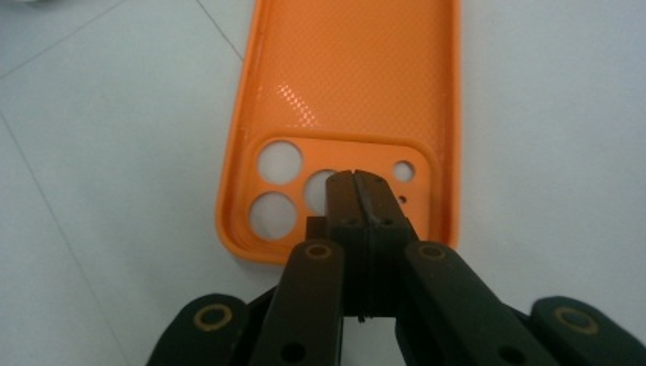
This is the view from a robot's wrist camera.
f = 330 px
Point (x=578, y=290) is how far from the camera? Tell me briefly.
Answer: The distance from the camera to point (x=578, y=290) is 105 mm.
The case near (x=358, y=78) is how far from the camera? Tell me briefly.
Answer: The distance from the camera to the case near (x=358, y=78) is 125 mm.
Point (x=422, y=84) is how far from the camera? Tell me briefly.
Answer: The distance from the camera to point (x=422, y=84) is 122 mm.
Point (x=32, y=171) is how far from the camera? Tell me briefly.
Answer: The distance from the camera to point (x=32, y=171) is 128 mm.
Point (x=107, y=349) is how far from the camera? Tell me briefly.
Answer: The distance from the camera to point (x=107, y=349) is 111 mm.
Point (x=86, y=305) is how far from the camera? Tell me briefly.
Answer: The distance from the camera to point (x=86, y=305) is 115 mm.
